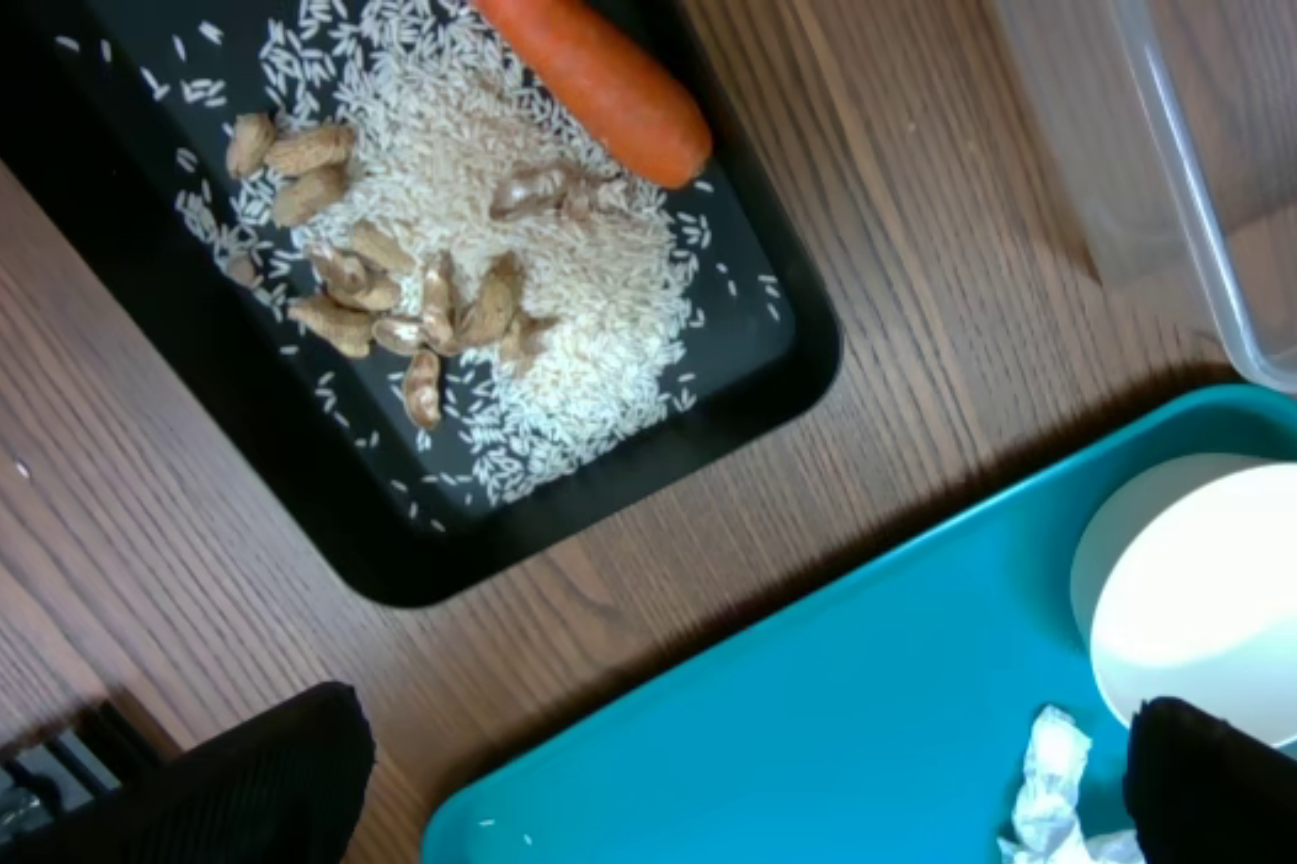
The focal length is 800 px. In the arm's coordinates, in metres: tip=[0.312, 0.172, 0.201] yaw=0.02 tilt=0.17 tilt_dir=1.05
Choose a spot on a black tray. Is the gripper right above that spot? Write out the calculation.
Black tray: pixel (67, 114)
Going straight down, the gripper lands at: (701, 363)
Offset right in the image ≈ -0.194 m
Offset up in the image ≈ 0.081 m
Image right, in the arm's axes = (cos(yaw), sin(yaw)) = (cos(0.02), sin(0.02)) = (1.000, 0.020)
Image up, in the arm's axes = (-sin(yaw), cos(yaw)) = (-0.020, 1.000)
Move = offset right × image right + offset up × image up = -0.194 × (1.000, 0.020) + 0.081 × (-0.020, 1.000) = (-0.196, 0.077) m
Goal = tip + move = (0.312, 0.172) + (-0.196, 0.077) = (0.116, 0.249) m
Distance to move = √((-0.196)² + 0.077²) = 0.211 m
Lined up (within 0.02 m)? 0.211 ≥ 0.02, so no
